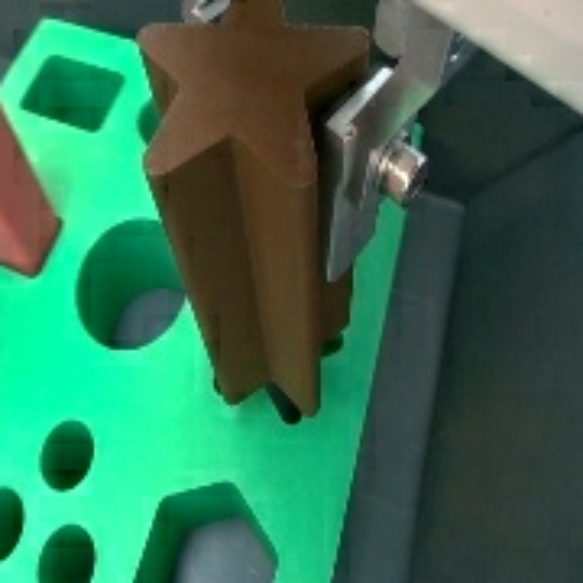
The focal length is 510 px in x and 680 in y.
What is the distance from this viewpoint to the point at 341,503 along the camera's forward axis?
0.193 metres

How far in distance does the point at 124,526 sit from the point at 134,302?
0.107 metres

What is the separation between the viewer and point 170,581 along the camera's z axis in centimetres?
22.3

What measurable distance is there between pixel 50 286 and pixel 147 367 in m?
0.058

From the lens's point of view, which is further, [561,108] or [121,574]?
[561,108]

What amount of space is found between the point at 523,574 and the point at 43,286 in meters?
0.219

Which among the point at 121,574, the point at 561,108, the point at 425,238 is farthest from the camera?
the point at 425,238

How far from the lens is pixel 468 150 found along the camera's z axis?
287 mm

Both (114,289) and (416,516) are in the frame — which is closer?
(416,516)

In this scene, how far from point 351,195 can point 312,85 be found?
2.1cm

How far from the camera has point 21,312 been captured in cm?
22.2

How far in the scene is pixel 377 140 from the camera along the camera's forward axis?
0.113 m

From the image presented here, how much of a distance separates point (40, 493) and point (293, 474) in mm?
99

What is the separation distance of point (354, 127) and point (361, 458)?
0.164m

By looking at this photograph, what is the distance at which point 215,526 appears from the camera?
0.235 m

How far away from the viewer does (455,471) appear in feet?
0.759

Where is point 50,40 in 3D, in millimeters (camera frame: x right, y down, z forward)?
(-145, -113, 293)

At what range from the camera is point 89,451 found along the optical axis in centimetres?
22.0

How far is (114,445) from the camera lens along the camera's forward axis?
0.200 meters

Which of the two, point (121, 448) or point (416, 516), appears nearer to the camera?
point (121, 448)

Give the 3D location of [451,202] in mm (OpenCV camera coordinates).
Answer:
(95, -40, 306)

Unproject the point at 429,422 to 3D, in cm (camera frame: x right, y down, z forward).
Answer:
(6.8, 4.9, 25.5)

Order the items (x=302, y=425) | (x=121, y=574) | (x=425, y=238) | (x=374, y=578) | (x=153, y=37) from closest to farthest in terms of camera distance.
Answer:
1. (x=153, y=37)
2. (x=121, y=574)
3. (x=302, y=425)
4. (x=374, y=578)
5. (x=425, y=238)
